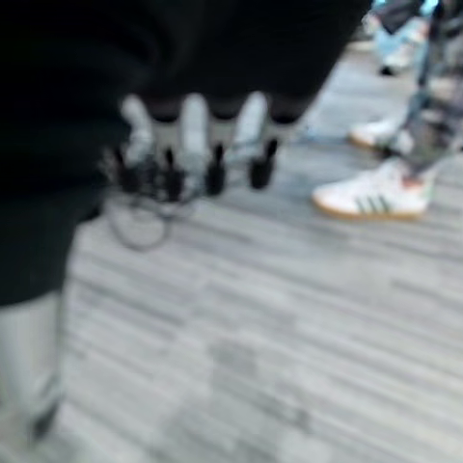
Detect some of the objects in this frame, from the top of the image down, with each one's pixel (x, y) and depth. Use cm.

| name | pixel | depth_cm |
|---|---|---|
| white sneaker | [374, 135] | 108.8 |
| white sneaker | [384, 192] | 83.0 |

